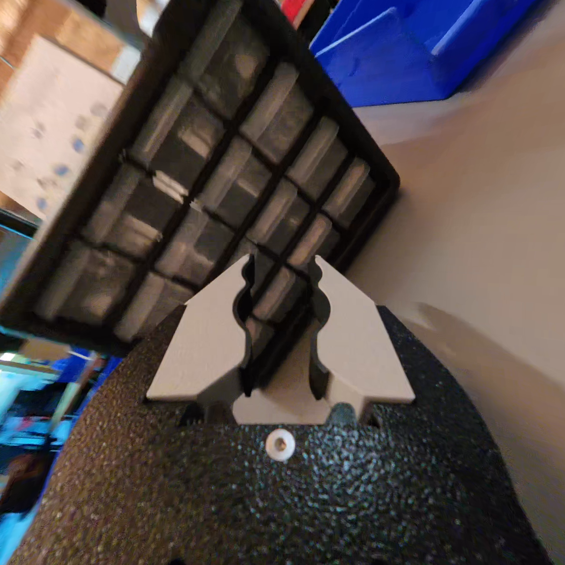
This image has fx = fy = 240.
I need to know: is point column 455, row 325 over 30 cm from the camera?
no
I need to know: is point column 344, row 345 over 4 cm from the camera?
yes
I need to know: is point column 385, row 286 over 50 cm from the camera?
no
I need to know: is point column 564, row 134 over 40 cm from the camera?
no
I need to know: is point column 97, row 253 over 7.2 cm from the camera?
yes
